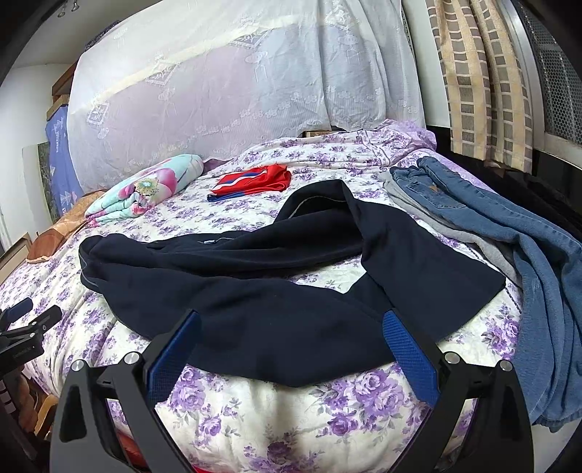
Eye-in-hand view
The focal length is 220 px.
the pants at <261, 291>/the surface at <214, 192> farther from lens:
the surface at <214, 192>
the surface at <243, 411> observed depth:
13.5 cm
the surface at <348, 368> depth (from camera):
14.7 cm
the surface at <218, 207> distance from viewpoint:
55.7 cm
